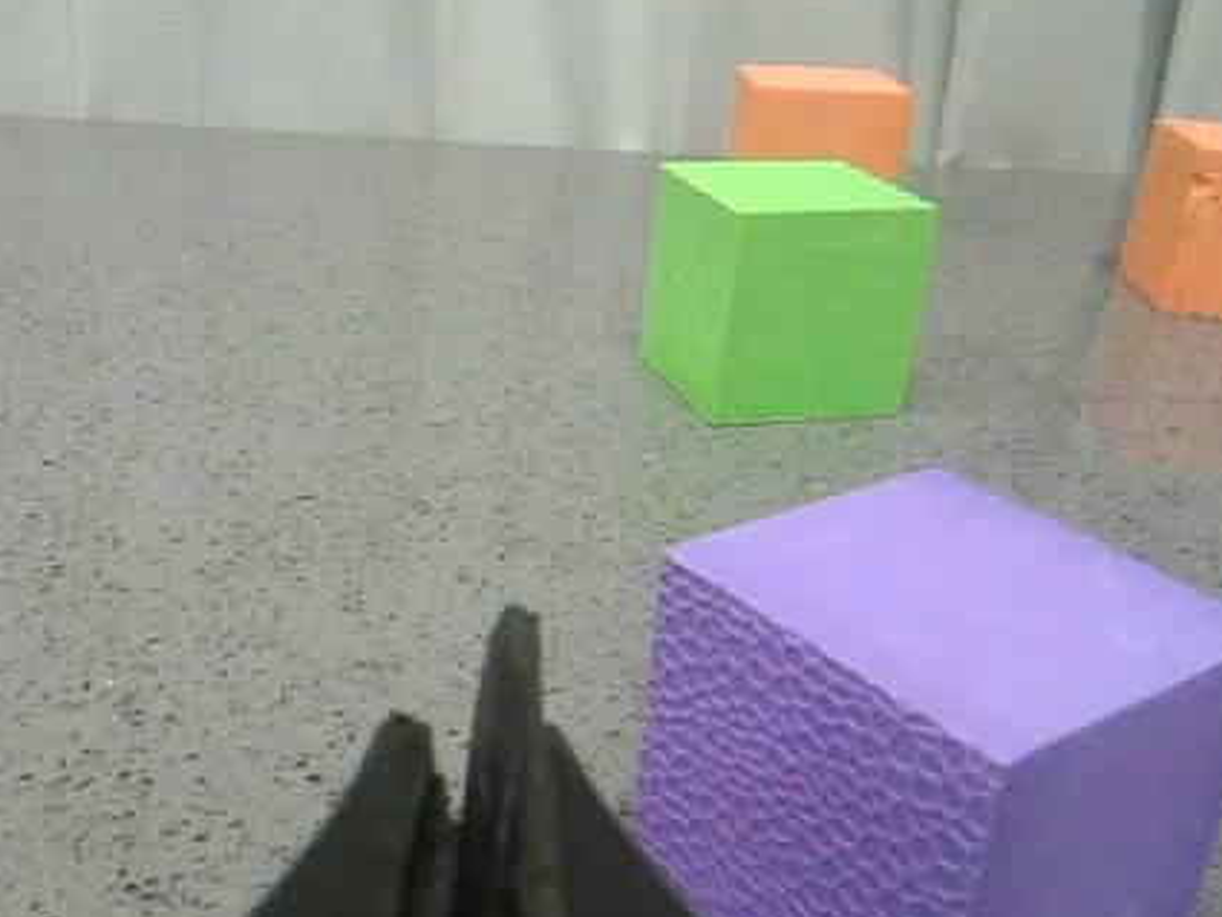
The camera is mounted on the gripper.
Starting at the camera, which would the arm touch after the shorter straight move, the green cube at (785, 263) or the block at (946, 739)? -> The block.
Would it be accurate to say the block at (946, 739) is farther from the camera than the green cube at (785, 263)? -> No.
